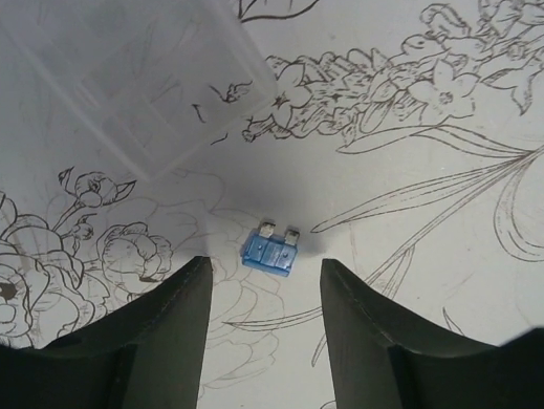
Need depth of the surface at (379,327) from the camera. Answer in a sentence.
The range from the camera to the surface at (379,327) is 8.2 centimeters.

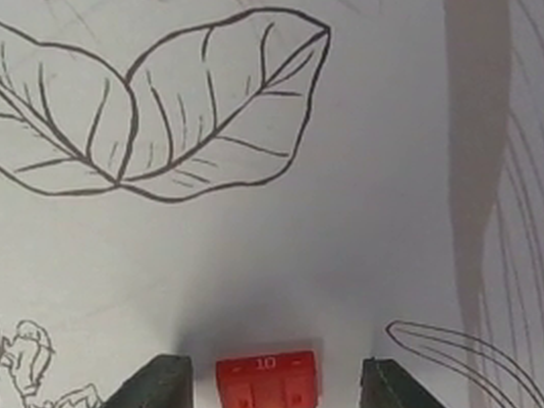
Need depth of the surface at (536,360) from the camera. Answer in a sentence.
The range from the camera to the surface at (536,360) is 15.4 centimeters.

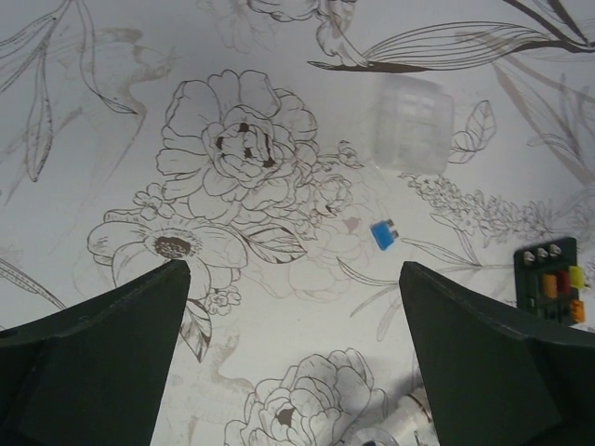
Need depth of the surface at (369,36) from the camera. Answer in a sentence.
The range from the camera to the surface at (369,36) is 26.5 centimeters.

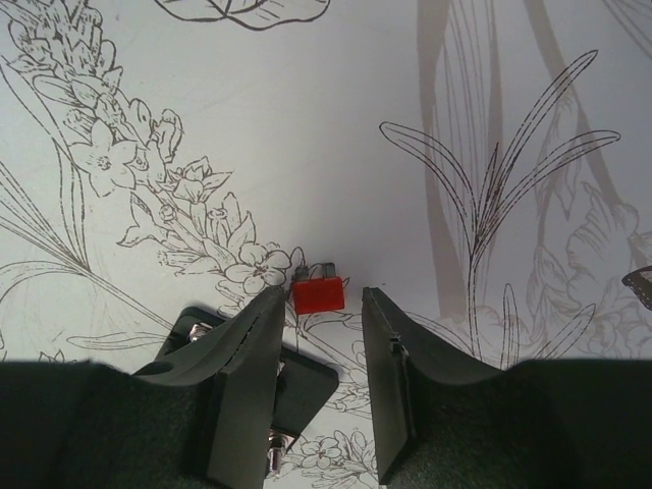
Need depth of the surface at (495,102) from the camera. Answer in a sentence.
The range from the camera to the surface at (495,102) is 13.0 centimeters.

